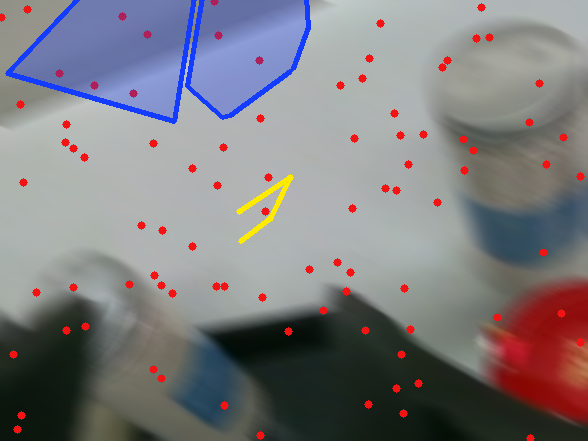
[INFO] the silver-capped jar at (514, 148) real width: 0.056 m
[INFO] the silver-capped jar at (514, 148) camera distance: 0.264 m
